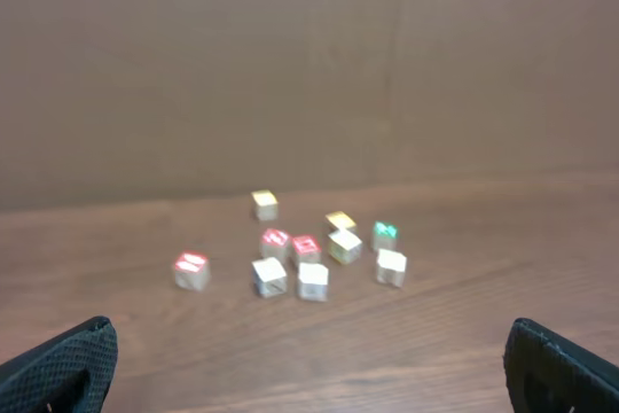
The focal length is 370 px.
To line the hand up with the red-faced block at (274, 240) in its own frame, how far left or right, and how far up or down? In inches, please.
It's 1.7in to the left and 7.3in down in the gripper's frame.
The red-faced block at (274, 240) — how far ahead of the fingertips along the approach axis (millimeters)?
About 355mm, forward only.
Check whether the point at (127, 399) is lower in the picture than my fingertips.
Yes.
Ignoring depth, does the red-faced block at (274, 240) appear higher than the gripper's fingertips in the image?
Yes.
